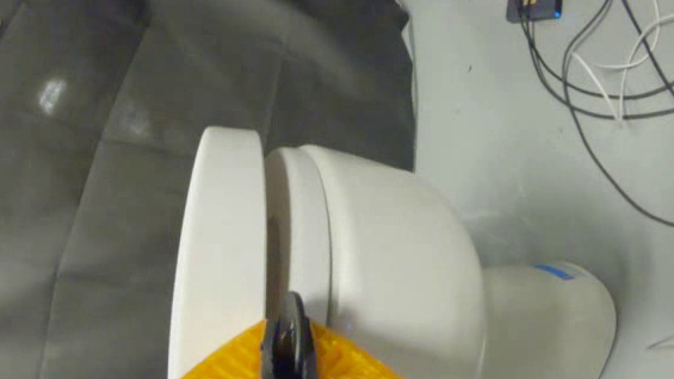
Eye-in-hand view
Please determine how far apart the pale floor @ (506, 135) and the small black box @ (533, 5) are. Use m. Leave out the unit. 0.236
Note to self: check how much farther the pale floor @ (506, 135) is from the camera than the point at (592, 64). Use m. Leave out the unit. 0.171
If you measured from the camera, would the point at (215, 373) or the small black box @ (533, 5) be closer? point at (215, 373)
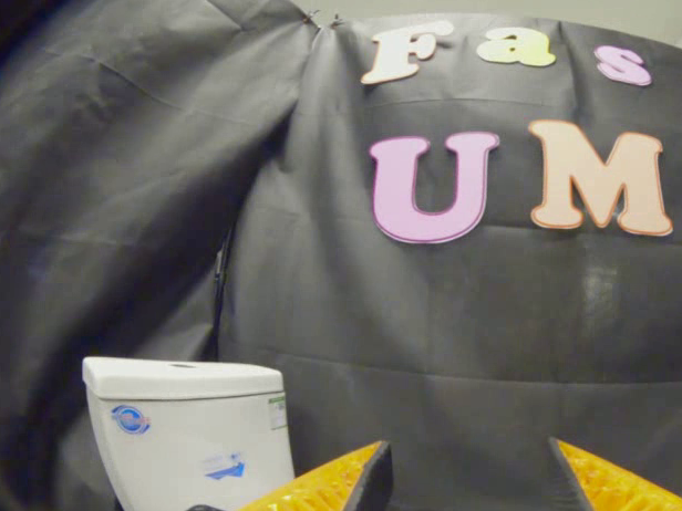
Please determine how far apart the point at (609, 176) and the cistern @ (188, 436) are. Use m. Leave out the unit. 0.947
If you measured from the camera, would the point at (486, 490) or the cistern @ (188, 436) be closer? cistern @ (188, 436)
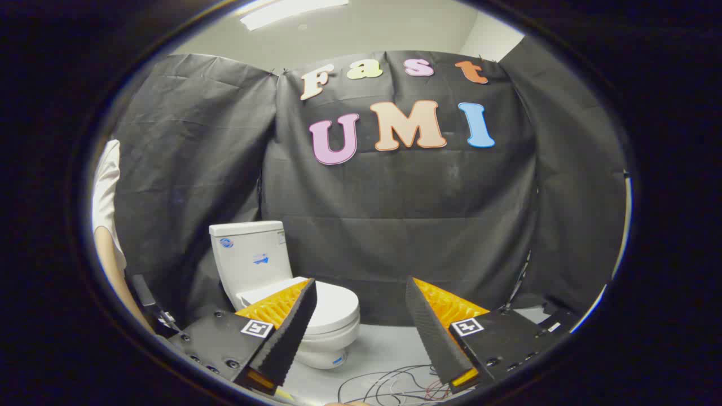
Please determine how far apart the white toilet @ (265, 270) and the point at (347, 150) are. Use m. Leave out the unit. 0.749
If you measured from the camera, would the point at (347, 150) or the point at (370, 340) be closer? point at (370, 340)
